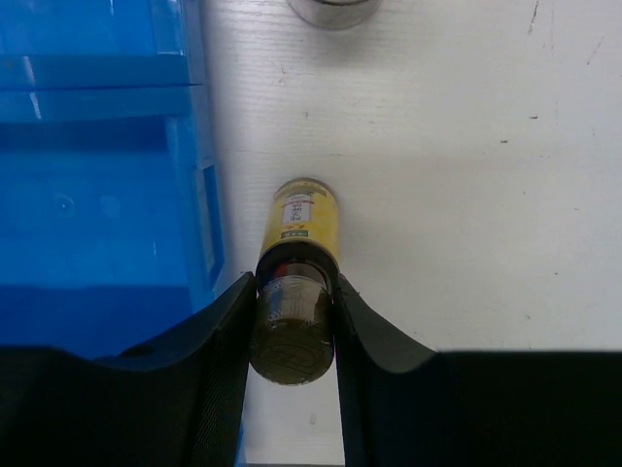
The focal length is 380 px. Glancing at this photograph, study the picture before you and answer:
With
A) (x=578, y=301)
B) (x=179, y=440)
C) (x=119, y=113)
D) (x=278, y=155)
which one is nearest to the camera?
(x=179, y=440)

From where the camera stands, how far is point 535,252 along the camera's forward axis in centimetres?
27.2

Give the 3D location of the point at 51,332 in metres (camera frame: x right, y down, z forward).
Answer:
(-0.163, 0.058, 0.236)

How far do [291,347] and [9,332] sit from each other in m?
0.219

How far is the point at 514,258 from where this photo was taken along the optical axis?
0.274 metres

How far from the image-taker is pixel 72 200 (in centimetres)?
25.9

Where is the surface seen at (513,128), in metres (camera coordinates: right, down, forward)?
(0.129, -0.070, 0.240)

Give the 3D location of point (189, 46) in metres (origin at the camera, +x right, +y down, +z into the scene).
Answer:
(-0.058, -0.092, 0.180)

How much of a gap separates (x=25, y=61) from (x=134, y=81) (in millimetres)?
38

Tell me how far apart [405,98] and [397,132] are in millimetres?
21

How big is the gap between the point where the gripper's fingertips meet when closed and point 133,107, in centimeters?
10.1

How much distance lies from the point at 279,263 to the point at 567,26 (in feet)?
0.717

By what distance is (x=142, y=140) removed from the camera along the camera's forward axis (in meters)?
0.243

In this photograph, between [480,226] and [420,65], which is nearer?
[420,65]

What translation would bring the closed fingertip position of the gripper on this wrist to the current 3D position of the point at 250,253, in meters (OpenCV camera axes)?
(-0.038, -0.006, 0.126)

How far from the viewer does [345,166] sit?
251 mm

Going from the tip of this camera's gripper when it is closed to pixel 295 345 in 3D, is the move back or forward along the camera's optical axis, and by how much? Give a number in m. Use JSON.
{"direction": "back", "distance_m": 0.030}

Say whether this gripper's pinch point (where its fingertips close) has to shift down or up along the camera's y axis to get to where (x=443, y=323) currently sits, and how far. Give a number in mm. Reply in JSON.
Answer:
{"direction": "down", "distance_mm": 49}

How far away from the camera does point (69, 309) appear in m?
0.259

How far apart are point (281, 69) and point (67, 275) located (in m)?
0.215

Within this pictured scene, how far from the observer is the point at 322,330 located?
0.121m

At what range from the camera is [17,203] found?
26.1 centimetres

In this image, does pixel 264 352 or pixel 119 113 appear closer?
pixel 264 352

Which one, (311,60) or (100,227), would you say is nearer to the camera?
(311,60)

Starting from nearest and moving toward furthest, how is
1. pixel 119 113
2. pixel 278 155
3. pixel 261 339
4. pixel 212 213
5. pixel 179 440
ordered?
pixel 179 440, pixel 261 339, pixel 119 113, pixel 212 213, pixel 278 155

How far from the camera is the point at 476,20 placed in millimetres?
217

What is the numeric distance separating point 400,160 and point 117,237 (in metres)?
0.204
